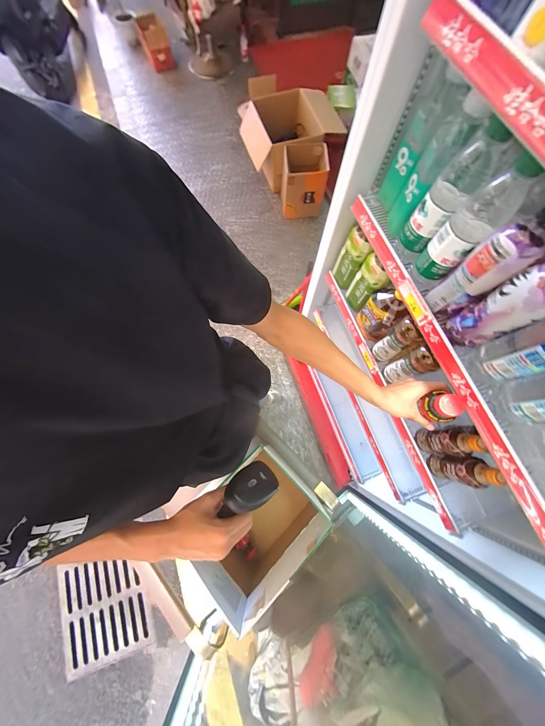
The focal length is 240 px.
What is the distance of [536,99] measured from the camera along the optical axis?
0.228m

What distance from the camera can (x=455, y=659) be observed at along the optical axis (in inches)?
39.55

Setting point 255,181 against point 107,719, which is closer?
point 107,719

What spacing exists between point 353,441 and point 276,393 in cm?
54.7

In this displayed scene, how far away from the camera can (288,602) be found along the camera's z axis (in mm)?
1240

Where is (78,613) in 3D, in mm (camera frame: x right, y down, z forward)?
(-1084, 1401, 1326)

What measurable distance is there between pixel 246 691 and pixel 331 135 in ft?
11.358

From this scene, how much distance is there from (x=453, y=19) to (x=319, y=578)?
1.904 m

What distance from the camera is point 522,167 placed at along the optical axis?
27.3 centimetres

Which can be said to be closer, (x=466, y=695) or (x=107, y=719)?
(x=466, y=695)

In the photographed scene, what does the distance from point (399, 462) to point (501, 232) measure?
1.049 m

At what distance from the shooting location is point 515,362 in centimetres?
34.0

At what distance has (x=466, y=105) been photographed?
0.313 meters

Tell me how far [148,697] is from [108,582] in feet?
1.948

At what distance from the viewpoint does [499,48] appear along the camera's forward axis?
0.782 ft

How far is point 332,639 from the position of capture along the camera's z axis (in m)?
1.212

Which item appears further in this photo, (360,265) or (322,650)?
(322,650)

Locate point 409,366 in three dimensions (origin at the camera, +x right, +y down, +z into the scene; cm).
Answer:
(32.0, 0.9, 55.5)

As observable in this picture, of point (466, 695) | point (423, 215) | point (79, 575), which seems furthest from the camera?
point (79, 575)

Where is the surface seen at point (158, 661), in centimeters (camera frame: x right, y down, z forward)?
(-63.4, 166.7, 132.4)

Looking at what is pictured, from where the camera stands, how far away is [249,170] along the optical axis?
2.131 m

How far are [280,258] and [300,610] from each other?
216.7 centimetres

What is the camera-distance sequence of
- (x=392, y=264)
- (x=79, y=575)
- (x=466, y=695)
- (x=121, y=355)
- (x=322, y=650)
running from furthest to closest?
(x=79, y=575), (x=322, y=650), (x=466, y=695), (x=392, y=264), (x=121, y=355)
